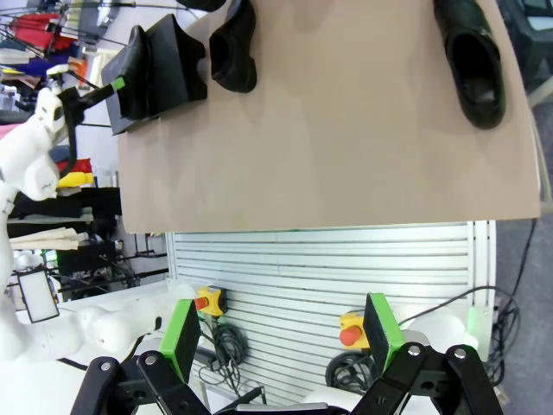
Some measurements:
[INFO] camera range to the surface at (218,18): 70 centimetres
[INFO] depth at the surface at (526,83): 84 centimetres
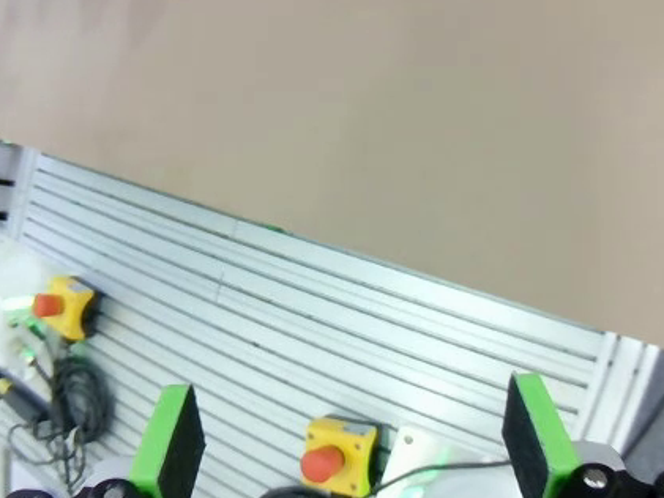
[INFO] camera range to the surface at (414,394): 64 centimetres
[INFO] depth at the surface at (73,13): 71 centimetres
